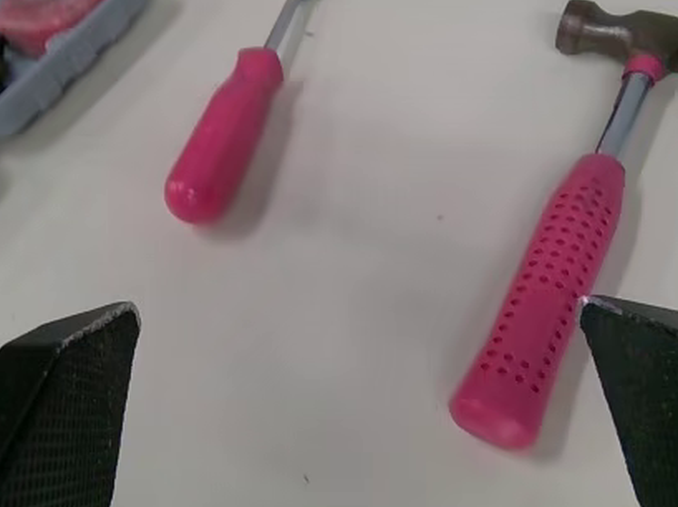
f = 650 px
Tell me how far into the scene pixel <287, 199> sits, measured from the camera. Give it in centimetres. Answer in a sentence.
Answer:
The estimated depth of pixel <287, 199> from the camera is 23.7cm.
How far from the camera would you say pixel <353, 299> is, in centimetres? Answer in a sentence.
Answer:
Pixel <353, 299> has a depth from the camera of 20.8cm.
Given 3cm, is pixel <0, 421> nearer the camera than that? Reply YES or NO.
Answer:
NO
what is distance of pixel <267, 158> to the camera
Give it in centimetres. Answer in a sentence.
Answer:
Pixel <267, 158> sits 25.0cm from the camera.
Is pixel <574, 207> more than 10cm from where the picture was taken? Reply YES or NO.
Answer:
YES
